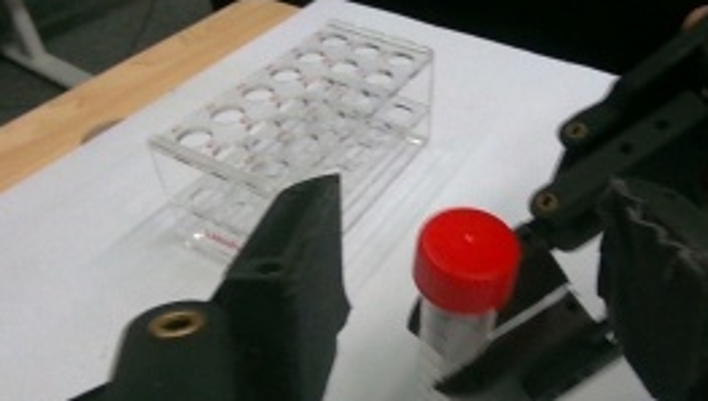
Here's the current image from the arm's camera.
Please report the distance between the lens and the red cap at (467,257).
5 in
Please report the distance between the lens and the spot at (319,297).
4 in
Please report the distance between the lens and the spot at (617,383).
10 in
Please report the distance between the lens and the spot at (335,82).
13 in
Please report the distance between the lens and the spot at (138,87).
20 in
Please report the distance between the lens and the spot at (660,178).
6 in
